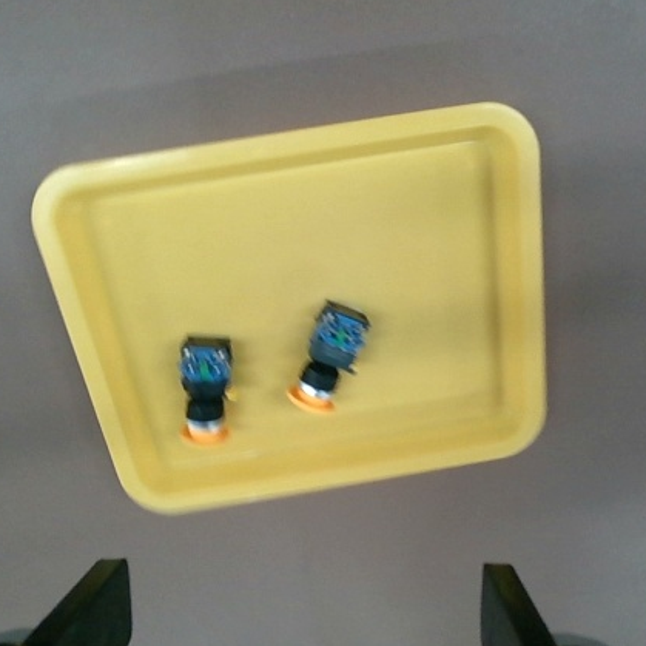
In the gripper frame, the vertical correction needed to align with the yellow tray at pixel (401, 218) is 5 inches up.
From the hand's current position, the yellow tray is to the right.
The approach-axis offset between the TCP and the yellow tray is 11 inches.
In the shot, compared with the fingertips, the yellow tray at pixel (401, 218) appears higher.
